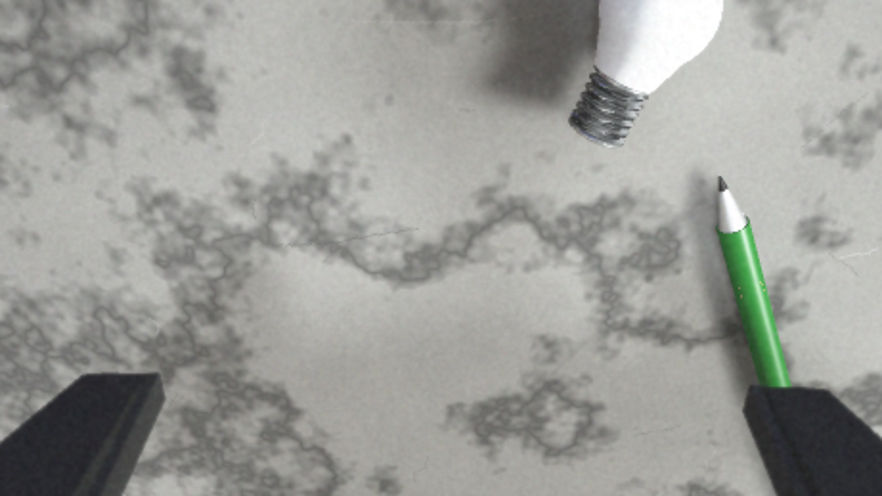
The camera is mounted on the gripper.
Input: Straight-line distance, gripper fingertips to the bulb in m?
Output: 0.075
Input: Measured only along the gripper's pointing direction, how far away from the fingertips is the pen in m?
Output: 0.077
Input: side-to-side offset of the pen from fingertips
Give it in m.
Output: right 0.065
